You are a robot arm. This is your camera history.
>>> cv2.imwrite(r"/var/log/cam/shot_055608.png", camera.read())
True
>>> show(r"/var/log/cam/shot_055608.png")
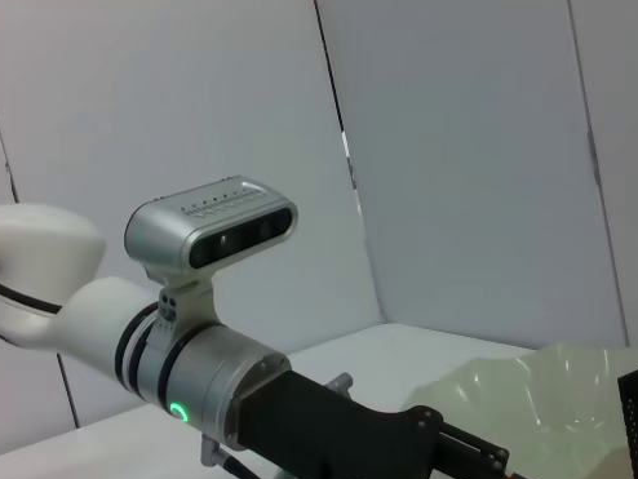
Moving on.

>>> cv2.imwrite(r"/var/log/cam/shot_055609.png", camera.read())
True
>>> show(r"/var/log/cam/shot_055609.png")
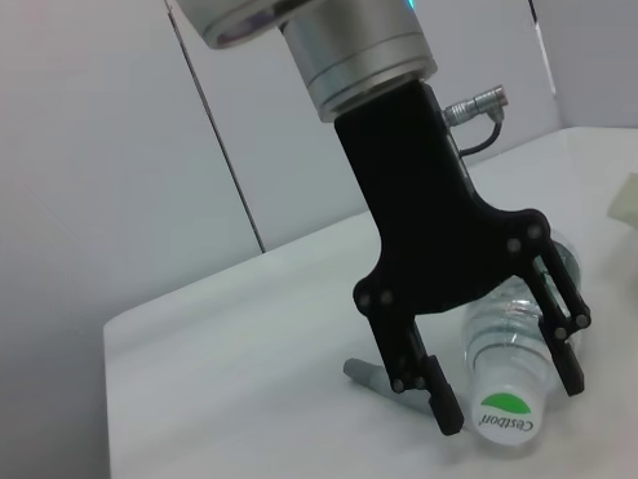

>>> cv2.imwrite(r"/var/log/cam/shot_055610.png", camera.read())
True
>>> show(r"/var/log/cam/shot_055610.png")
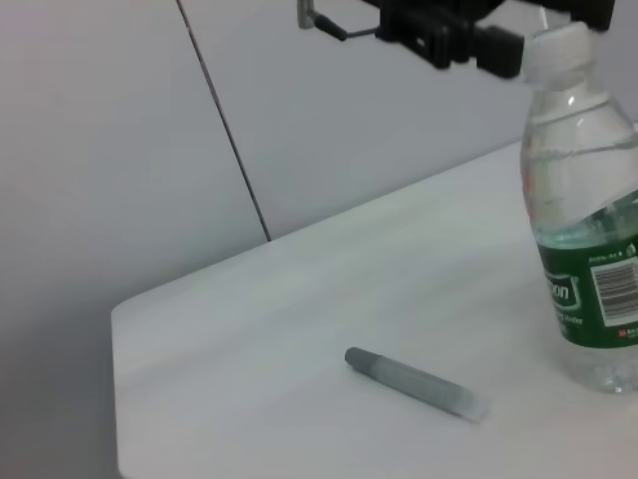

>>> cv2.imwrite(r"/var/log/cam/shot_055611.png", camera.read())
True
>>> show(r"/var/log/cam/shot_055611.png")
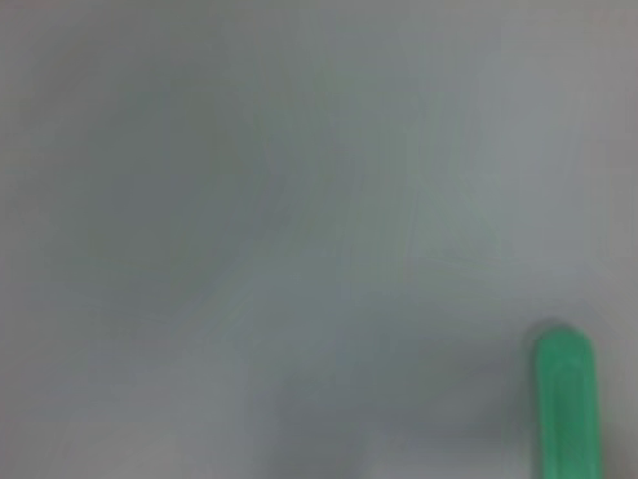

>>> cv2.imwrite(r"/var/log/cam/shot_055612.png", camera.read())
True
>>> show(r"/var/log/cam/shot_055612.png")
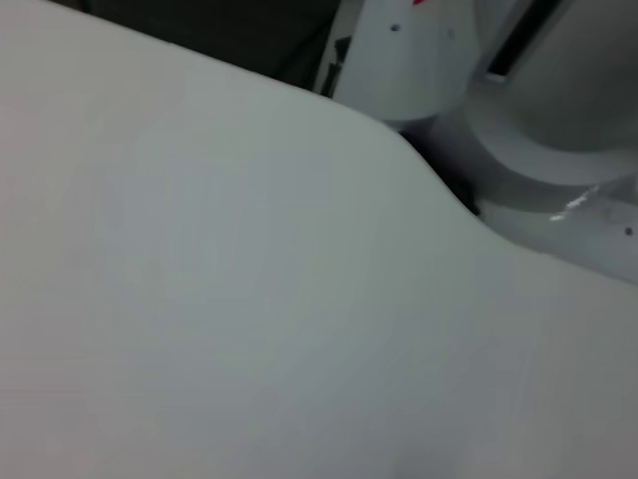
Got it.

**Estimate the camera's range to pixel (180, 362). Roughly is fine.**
22 centimeters.

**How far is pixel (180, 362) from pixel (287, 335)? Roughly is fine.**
3 centimeters.

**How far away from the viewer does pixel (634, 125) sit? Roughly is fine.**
65 centimeters.

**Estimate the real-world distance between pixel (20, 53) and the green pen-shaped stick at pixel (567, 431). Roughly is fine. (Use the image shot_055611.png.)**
19 centimeters.

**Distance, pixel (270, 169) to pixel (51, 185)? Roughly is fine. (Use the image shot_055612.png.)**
6 centimeters.

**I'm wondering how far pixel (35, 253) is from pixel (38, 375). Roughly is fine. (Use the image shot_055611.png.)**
4 centimeters.

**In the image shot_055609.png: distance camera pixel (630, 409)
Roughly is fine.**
36 centimeters.

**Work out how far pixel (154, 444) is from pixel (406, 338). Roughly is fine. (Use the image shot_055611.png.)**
8 centimeters.

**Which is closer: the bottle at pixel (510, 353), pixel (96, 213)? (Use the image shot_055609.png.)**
The bottle at pixel (510, 353).

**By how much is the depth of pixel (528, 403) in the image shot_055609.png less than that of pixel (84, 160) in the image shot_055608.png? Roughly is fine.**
54 centimeters.

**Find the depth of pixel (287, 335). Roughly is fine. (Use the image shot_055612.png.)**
22 centimeters.

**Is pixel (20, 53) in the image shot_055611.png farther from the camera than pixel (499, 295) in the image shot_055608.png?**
No.

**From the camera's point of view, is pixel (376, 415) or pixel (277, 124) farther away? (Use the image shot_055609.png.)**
Pixel (277, 124).

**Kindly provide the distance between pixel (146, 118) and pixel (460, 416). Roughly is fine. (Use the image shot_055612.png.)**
12 centimeters.

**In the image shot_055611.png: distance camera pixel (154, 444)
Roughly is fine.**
22 centimeters.

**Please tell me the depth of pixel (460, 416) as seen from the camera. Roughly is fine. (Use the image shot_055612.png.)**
22 centimeters.

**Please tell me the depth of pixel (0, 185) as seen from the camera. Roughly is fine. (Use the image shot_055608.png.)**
84 centimeters.

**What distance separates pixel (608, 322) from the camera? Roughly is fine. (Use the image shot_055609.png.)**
45 centimeters.

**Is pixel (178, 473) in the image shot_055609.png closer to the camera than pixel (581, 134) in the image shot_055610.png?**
No.

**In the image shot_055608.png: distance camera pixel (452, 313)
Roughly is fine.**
91 centimeters.

